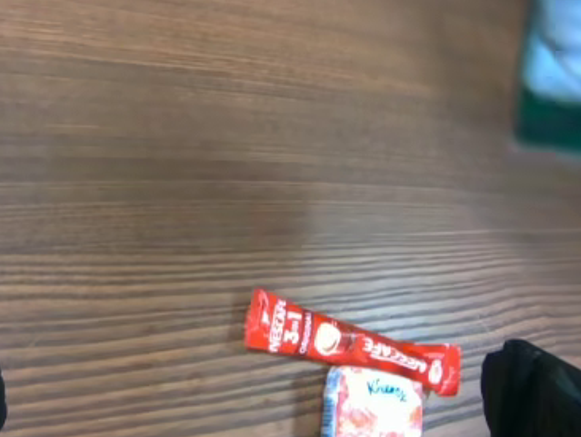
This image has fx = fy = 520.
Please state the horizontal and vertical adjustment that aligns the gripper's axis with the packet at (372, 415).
right: 6.5 centimeters; down: 16.4 centimeters
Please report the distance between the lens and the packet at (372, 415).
about 28.0 centimeters
